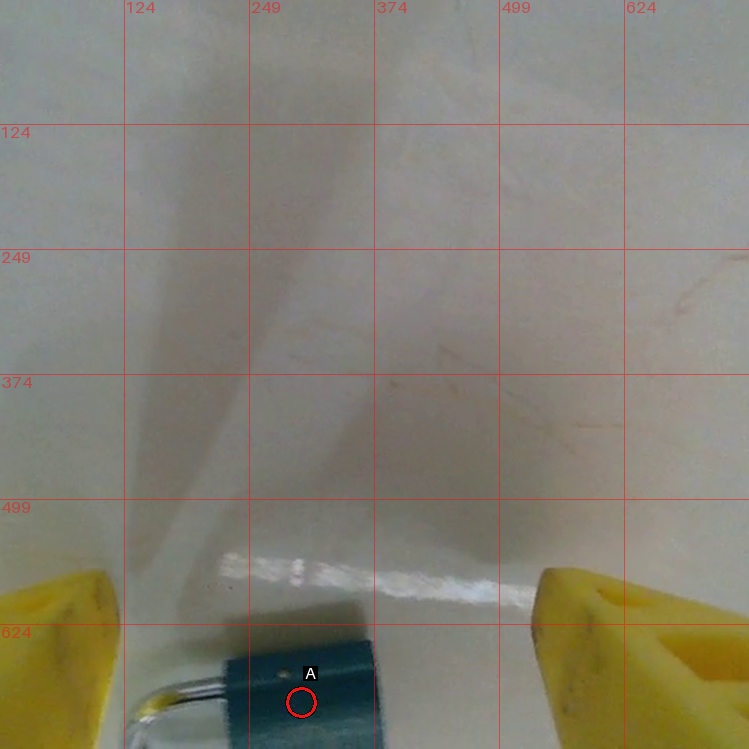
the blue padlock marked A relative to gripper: left 3 mm, down 14 mm, back 7 mm
